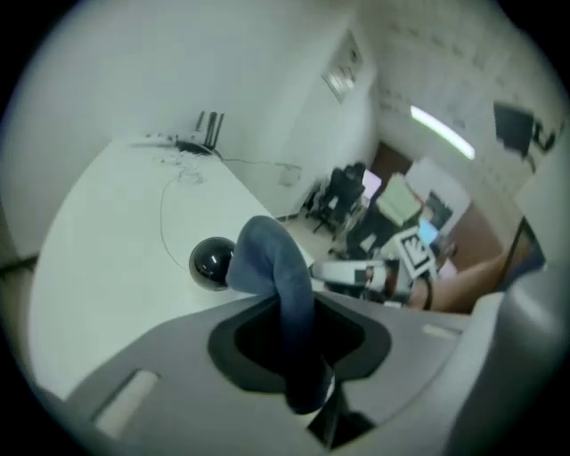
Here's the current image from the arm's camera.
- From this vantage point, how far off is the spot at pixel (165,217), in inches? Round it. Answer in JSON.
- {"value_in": 9}
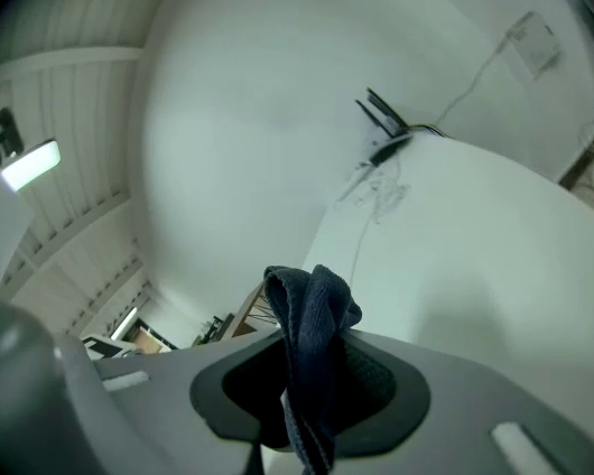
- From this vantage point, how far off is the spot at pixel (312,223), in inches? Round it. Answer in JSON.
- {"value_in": 43}
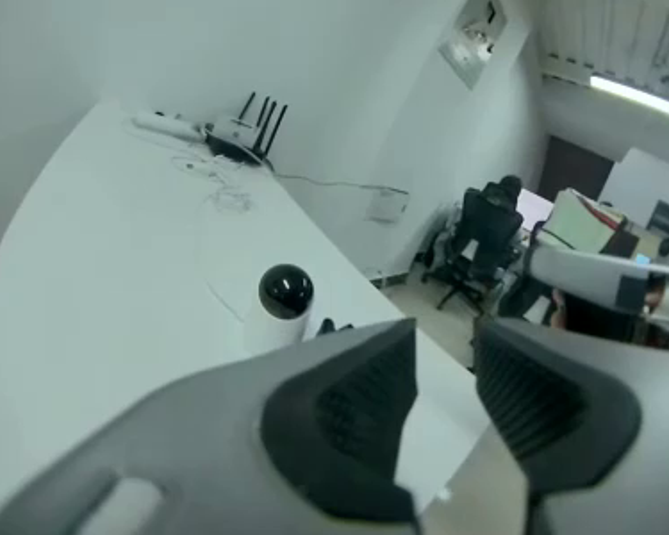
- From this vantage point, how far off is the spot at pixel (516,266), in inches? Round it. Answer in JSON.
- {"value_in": 75}
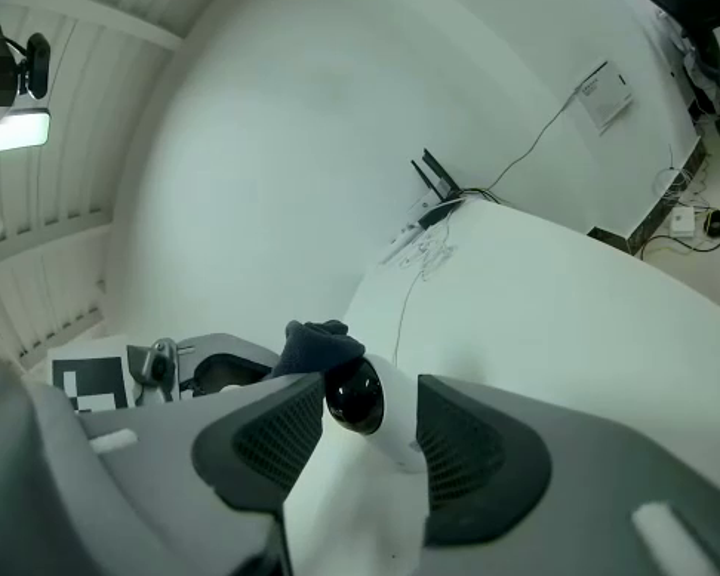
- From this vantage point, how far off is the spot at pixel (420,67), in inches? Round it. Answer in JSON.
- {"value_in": 27}
